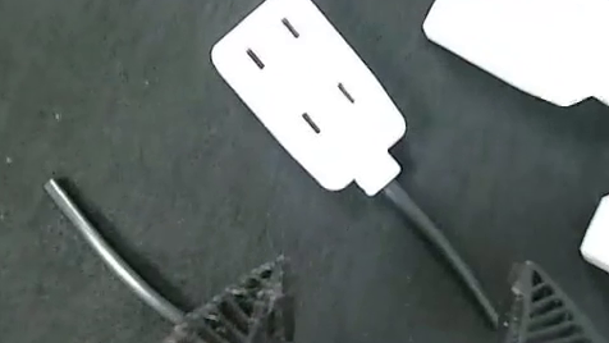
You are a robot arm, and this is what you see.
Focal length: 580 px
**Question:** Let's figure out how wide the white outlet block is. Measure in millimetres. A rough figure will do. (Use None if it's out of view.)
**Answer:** 31

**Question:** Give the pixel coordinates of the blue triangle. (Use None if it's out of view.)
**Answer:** None

